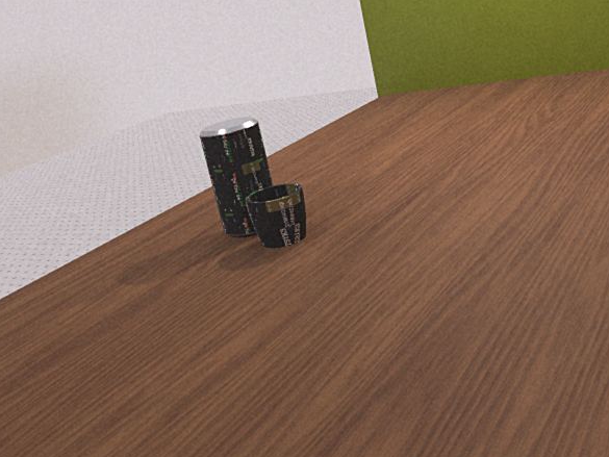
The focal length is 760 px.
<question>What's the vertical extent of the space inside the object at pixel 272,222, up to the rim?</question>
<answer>49 mm.</answer>
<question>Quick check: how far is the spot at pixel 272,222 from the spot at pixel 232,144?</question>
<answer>99 mm.</answer>
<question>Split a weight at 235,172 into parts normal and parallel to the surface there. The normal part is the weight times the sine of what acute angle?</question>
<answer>0 deg.</answer>
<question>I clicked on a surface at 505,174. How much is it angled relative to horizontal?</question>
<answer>0 deg.</answer>
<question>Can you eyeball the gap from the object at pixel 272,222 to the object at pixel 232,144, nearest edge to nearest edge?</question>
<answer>10 mm.</answer>
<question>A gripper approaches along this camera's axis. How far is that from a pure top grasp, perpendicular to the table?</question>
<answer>72 deg.</answer>
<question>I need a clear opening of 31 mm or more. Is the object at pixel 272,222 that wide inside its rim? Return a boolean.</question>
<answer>True</answer>
